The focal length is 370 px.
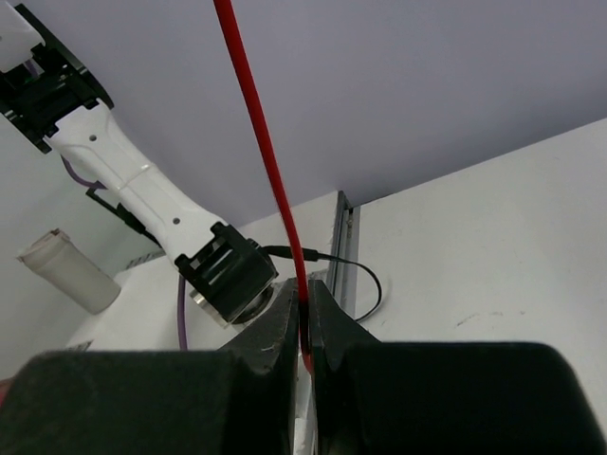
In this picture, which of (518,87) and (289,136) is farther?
(289,136)

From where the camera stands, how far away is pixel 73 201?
1.927 metres

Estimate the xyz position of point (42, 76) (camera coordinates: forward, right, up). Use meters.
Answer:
(0.369, -0.266, 0.154)

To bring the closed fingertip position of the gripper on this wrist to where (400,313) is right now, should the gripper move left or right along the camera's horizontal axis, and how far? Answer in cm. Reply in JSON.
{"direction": "right", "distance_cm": 10.2}

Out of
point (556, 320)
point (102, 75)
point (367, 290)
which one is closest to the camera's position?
point (556, 320)

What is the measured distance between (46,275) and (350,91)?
2.154 feet

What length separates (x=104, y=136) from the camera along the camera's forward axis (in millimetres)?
371

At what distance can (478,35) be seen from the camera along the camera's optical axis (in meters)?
0.471

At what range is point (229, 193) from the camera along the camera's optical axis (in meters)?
0.697

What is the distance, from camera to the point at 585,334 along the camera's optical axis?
0.294 m

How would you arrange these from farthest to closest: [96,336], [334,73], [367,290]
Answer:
[96,336], [334,73], [367,290]

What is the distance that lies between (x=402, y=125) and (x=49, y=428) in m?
0.580

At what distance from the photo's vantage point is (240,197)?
2.286 feet

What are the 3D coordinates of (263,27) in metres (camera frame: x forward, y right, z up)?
(0.507, -0.062, 0.277)

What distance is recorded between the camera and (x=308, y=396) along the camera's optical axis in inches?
14.94

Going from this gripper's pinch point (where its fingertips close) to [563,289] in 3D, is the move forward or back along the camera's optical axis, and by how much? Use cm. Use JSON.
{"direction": "forward", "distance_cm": 18.1}

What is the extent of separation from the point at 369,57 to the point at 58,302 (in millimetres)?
1870

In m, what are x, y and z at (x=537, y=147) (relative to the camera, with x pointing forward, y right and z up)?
(0.491, 0.304, 0.110)

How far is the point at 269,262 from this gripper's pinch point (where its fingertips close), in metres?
0.227

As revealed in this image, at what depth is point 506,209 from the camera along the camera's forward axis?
0.437 metres

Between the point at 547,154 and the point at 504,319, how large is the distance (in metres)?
0.258

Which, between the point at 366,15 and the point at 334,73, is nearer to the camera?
the point at 366,15

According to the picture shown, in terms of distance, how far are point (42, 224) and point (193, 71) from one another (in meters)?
1.655

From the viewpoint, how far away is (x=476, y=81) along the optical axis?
0.504 metres

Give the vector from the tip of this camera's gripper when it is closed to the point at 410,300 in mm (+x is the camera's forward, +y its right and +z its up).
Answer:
(261, 114, -53)

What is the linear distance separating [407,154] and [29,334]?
1.823 metres
